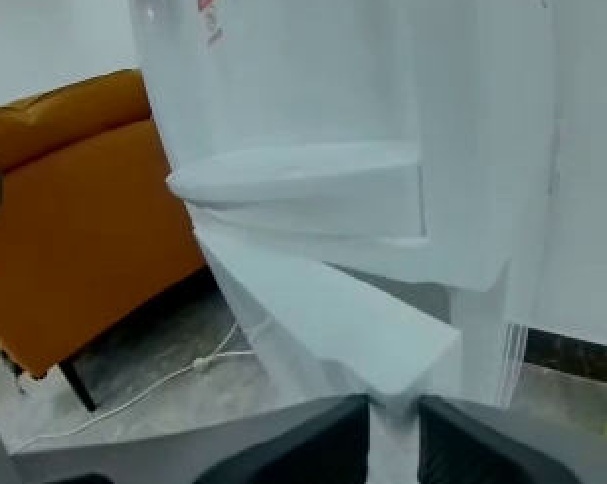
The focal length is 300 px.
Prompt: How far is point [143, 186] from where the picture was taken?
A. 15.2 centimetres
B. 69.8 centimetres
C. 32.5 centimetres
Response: B. 69.8 centimetres

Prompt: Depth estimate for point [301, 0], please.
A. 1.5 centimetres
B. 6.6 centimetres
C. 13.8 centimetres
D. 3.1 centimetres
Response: C. 13.8 centimetres

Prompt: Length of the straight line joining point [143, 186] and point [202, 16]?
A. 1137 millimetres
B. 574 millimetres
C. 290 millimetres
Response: B. 574 millimetres

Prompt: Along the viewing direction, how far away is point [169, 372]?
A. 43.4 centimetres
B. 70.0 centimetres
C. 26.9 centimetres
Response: B. 70.0 centimetres

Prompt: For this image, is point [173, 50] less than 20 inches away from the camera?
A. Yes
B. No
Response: A. Yes

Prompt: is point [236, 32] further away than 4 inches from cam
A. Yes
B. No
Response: A. Yes

